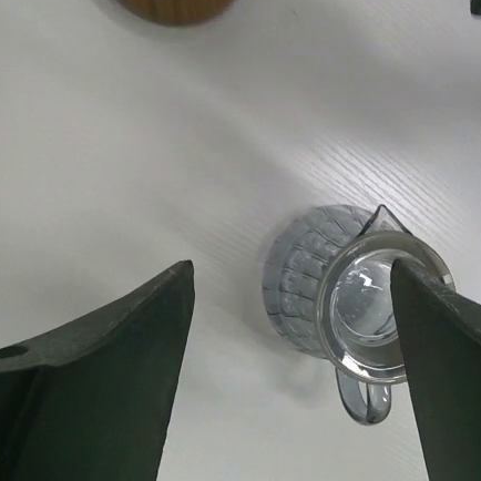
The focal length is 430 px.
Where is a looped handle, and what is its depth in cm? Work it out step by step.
Pixel: (371, 411)
Edges: (340, 393), (389, 409)
Size in pixels = sqrt((389 - 340)**2 + (409 - 393)**2) = 52 px
True size ~ 3.1 cm
Distance = focal length * true size / size in pixels = 430 * 3.1 / 52 = 25.6 cm
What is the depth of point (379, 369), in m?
0.24
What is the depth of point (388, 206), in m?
0.33
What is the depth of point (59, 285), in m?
0.28
